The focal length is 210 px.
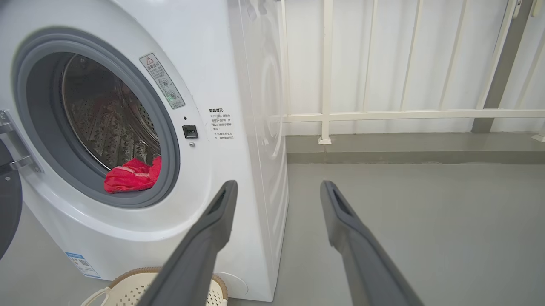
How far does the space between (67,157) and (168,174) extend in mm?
263

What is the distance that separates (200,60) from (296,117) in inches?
34.06

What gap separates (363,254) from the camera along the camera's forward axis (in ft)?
0.216

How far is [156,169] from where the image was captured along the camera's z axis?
0.454 m

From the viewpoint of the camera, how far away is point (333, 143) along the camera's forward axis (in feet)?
3.740

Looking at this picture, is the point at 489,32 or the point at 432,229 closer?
the point at 432,229

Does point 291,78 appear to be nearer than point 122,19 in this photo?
No

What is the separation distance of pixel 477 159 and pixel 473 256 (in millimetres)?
595

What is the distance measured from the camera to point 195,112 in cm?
31.8

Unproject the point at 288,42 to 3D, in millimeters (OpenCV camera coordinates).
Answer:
(81, -521, 989)

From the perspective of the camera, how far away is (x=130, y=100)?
2.239 ft

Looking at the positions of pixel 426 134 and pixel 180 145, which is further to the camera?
pixel 426 134

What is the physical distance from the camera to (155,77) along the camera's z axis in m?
0.303

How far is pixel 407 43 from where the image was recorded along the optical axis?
91.5 centimetres

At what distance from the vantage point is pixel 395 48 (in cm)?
93.2

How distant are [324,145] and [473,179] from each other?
0.645 meters

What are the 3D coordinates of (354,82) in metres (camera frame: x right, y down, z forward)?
(0.416, -0.346, 1.031)

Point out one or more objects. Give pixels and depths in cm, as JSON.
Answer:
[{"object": "white railing", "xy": [328, 85], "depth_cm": 100.8}, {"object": "low kerb", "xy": [404, 157], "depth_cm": 99.9}]
